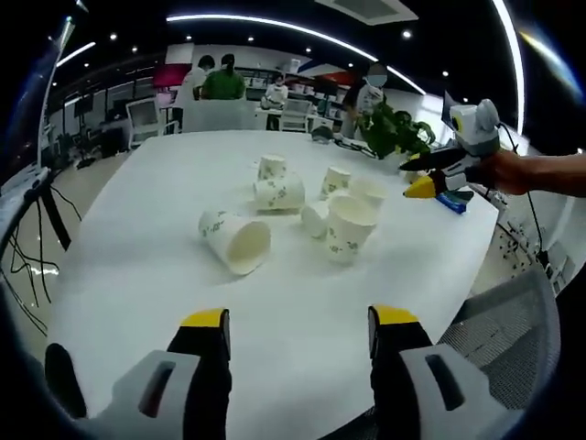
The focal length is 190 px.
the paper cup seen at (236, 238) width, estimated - 60 mm
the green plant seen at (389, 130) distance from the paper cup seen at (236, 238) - 726 mm
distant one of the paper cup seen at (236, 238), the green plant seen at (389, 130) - the green plant
